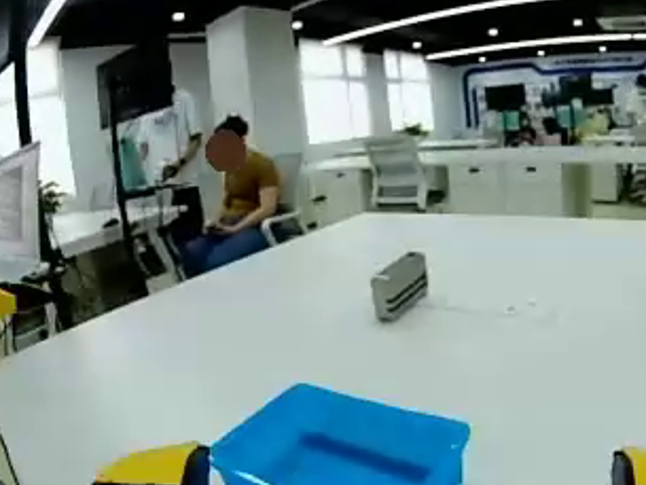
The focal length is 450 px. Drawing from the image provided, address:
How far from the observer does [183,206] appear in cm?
239.4

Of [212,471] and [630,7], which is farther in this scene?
[630,7]

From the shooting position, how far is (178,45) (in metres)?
4.44

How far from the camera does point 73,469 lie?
360 mm

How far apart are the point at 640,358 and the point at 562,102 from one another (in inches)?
204.84

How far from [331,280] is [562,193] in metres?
2.04

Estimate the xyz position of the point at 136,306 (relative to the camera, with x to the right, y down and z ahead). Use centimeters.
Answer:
(-37.6, 12.5, 83.5)

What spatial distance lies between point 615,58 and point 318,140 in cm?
389.9

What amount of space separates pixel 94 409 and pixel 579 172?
3.03m

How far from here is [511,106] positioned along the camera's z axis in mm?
4787

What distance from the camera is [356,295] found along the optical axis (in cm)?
72.4

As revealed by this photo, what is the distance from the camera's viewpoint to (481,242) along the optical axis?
2.942 feet

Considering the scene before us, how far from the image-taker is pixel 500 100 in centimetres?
482.8

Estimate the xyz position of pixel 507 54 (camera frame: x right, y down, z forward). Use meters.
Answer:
(2.292, -2.455, 5.040)

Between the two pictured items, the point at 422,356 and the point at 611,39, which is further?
the point at 611,39

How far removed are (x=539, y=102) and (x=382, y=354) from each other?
17.795 feet

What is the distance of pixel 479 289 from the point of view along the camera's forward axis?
65.7 centimetres

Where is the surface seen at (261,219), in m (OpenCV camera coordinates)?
(-0.315, -0.116, 2.268)

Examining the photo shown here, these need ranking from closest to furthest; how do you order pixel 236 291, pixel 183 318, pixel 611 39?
pixel 183 318 < pixel 236 291 < pixel 611 39

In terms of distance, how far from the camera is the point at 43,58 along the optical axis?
346.6 cm

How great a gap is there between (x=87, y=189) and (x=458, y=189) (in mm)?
3441

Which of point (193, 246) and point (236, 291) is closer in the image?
point (236, 291)

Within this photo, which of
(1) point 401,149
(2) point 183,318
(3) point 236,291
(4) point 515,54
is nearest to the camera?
(2) point 183,318
